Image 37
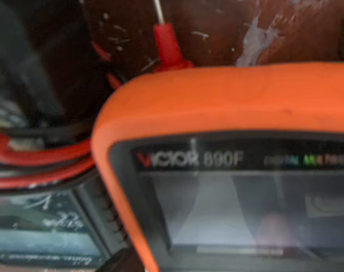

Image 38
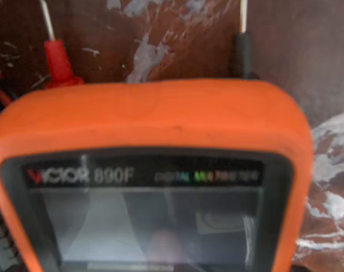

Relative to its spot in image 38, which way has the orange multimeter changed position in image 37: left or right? right
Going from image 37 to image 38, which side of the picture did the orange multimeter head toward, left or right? left
